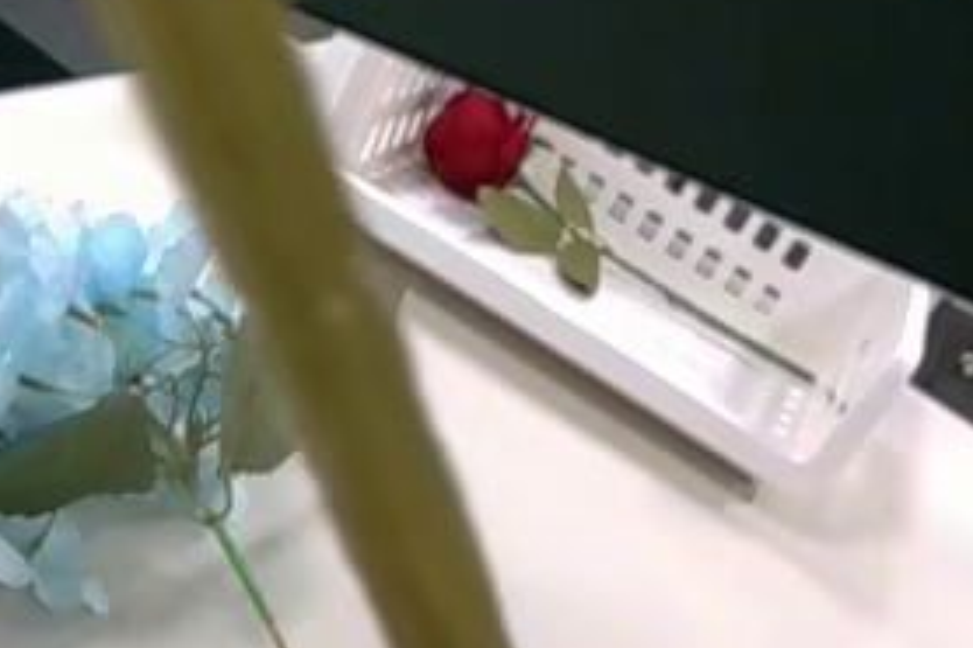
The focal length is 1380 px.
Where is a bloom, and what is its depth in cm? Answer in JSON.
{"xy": [474, 138], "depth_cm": 87.2}
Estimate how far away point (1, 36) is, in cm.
219.6
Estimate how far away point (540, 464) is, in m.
0.693
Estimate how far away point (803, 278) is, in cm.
97.6
